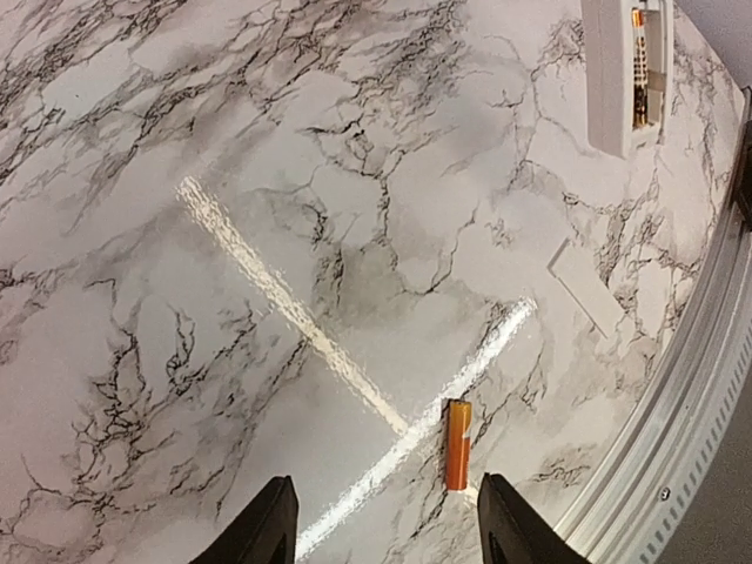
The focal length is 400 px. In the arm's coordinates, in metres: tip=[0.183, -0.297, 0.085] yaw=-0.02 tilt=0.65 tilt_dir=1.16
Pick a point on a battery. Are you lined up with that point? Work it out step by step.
Battery: pixel (457, 444)
Spot straight below the gripper: (339, 440)
Gap right in the image ≈ 0.053 m
Gap up in the image ≈ -0.005 m
Image right, in the arm's axes = (cos(yaw), sin(yaw)) = (cos(-0.02), sin(-0.02)) = (1.000, -0.020)
Image up, in the arm's axes = (-sin(yaw), cos(yaw)) = (0.020, 1.000)
Move = gap right × image right + gap up × image up = 0.053 × (1.000, -0.020) + (-0.005) × (0.020, 1.000) = (0.053, -0.006) m
Target = tip + move = (0.183, -0.297) + (0.053, -0.006) = (0.236, -0.303) m
Length of the move = √(0.053² + (-0.006)²) = 0.053 m
Lined up (within 0.02 m)? 0.053 ≥ 0.02, so no
